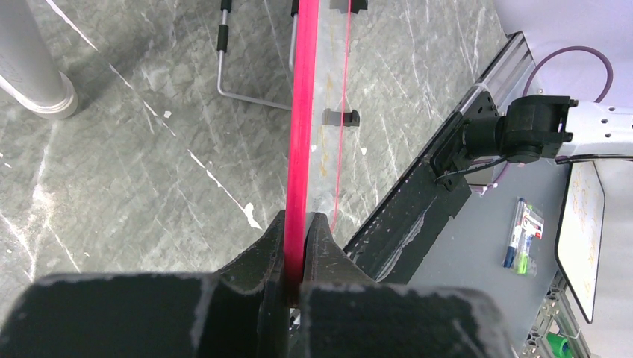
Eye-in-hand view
The spot at pixel (255,51) nearer to the lens than the spot at pixel (119,146)? (Y/N)
=> N
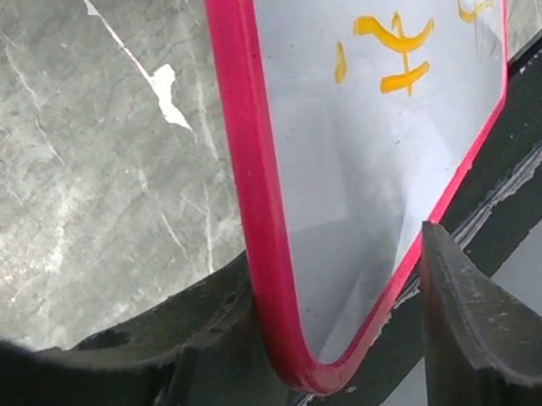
The spot at pixel (185,111) nearer to the lens than the spot at pixel (403,335)? (Y/N)
=> Y
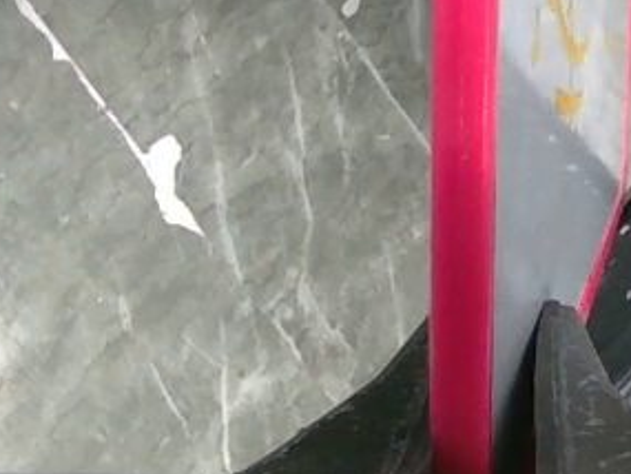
The spot at pixel (435,446) nearer to the lens than the spot at pixel (109,16)? (Y/N)
=> Y
